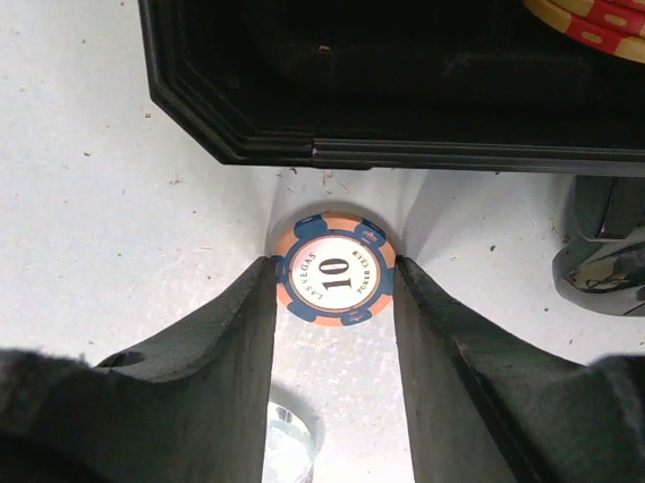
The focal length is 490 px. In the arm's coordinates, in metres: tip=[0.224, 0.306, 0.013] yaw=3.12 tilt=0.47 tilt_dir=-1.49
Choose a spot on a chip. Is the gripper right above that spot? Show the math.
Chip: pixel (334, 250)
Spot straight below the gripper: (335, 268)
Error right in the picture: about 0.000 m
Error up in the picture: about 0.007 m
Picture right, in the arm's axes = (cos(yaw), sin(yaw)) = (cos(3.12), sin(3.12)) = (-1.000, 0.022)
Picture up, in the arm's axes = (-sin(yaw), cos(yaw)) = (-0.022, -1.000)
Move = error right * picture right + error up * picture up = 0.000 * (-1.000, 0.022) + 0.007 * (-0.022, -1.000) = (0.000, -0.007) m
New position = tip + move = (0.224, 0.306) + (0.000, -0.007) = (0.224, 0.299) m
Distance to move = sqrt(0.000^2 + (-0.007)^2) = 0.007 m
Lined up (within 0.02 m)? 0.007 < 0.02, so yes
